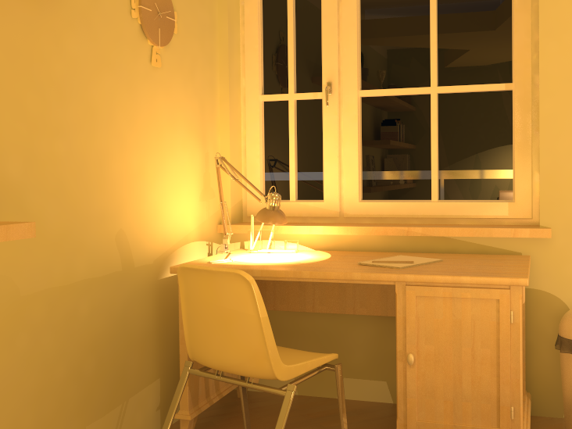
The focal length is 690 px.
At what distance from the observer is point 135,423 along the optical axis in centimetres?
282

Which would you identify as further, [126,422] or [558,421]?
[558,421]

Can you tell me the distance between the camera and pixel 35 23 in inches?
88.3

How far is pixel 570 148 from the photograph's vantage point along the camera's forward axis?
2935 mm

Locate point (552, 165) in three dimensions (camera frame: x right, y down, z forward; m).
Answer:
(1.16, -0.21, 2.97)

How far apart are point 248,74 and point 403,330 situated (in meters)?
1.66

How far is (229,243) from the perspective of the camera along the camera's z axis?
10.7ft

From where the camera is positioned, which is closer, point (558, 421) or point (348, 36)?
point (558, 421)

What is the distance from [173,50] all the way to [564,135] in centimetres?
175

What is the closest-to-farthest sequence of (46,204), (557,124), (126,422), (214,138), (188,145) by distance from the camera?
(46,204) → (126,422) → (557,124) → (188,145) → (214,138)

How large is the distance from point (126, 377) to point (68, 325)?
44 centimetres

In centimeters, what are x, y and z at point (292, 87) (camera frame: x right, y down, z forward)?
(3, -65, 350)

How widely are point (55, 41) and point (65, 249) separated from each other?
0.70 meters

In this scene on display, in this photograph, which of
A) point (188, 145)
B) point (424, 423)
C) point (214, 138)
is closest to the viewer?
point (424, 423)

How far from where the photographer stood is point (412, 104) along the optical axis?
3313 millimetres

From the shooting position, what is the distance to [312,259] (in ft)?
9.78

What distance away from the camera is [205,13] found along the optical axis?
335cm

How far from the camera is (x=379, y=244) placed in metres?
3.26

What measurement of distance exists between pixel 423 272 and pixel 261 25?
1686 mm

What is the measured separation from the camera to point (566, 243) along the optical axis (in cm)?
297

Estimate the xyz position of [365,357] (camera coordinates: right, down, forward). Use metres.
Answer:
(0.38, 0.68, 3.32)

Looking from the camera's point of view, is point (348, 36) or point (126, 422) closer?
point (126, 422)

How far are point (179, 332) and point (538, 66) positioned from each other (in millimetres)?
1979
